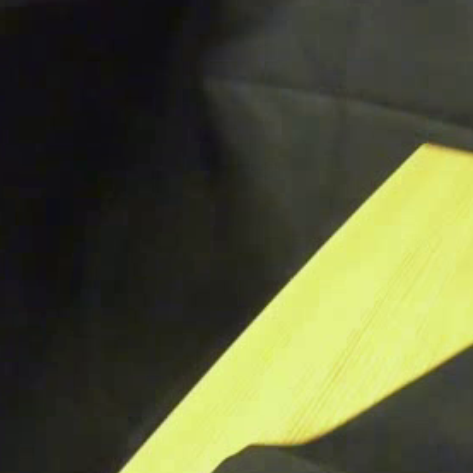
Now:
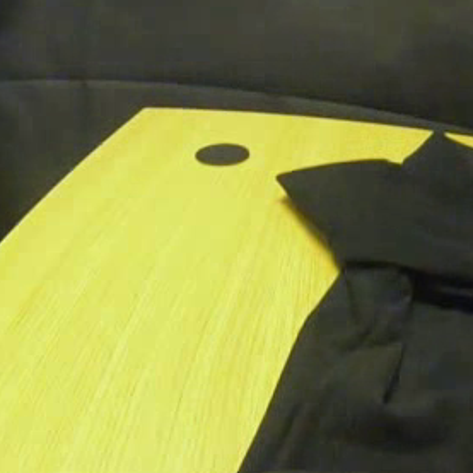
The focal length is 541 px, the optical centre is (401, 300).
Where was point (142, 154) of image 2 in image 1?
[436, 201]
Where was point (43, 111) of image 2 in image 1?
[296, 125]
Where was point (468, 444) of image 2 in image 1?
out of view
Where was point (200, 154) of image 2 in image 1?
out of view
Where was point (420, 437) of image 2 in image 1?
out of view
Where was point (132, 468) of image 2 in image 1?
out of view
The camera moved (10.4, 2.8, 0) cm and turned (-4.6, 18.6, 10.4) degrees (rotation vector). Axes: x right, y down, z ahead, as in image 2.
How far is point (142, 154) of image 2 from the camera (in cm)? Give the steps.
Same point in image 1: (436, 201)
Lens distortion: too large to triangulate
Estimated depth ≈ 46.4 cm
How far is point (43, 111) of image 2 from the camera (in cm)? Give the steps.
Same point in image 1: (296, 125)
Lens distortion: too large to triangulate
Estimated depth ≈ 69.4 cm
